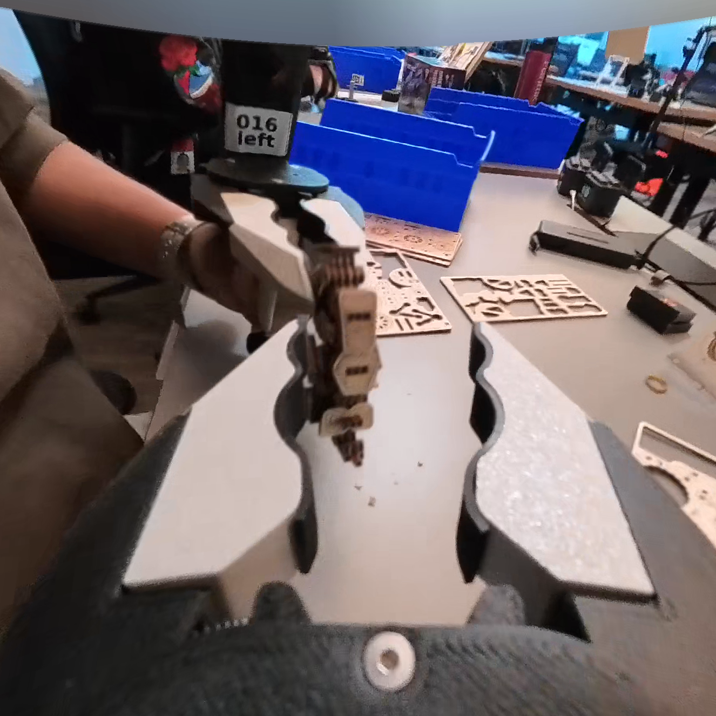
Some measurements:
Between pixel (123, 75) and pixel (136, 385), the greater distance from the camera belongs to pixel (136, 385).
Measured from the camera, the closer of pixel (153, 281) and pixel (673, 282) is pixel (673, 282).
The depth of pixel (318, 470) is 11 inches.
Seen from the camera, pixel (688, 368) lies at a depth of 14 inches.
